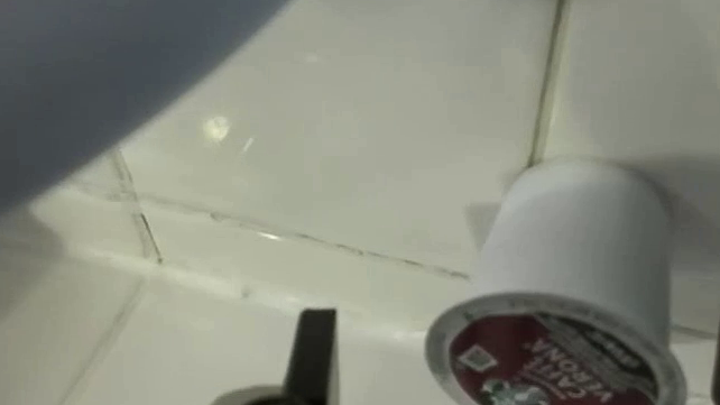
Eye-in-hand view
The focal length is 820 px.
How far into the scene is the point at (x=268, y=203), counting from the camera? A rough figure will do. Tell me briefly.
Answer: Close to 21 cm.
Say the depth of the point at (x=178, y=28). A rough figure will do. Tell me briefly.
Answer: Depth: 7 cm.
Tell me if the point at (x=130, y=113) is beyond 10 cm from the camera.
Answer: nope
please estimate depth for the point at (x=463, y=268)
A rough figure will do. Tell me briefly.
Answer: 21 cm.
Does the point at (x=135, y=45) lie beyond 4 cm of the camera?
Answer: yep
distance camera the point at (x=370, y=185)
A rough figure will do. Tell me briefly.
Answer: 20 cm or so.
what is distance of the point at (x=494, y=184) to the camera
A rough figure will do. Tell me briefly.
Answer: Depth: 18 cm.
